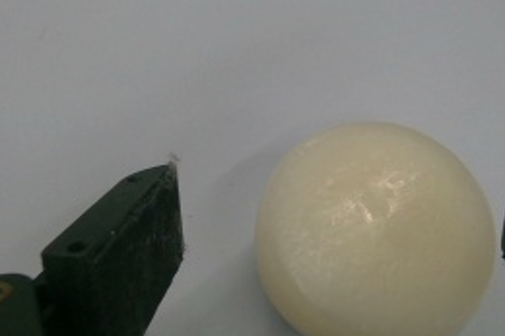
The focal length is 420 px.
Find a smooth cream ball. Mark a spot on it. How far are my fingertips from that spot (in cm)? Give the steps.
Where the fingertips would meet: at (335, 191), depth ~ 11.4 cm
Smooth cream ball: at (375, 224), depth ~ 10.6 cm
Forward = object depth - fingertip depth = 10.6 - 11.4 = -0.8 cm
Right of the fingertips ~ 1.0 cm
Down from the fingertips ~ 0.8 cm
Distance = sqrt(forward**2 + right**2 + down**2) = sqrt((-0.8)**2 + 1.0**2 + 0.8**2) = 1.5 cm
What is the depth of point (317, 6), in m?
0.200
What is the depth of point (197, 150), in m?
0.158
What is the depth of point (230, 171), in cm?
15.5
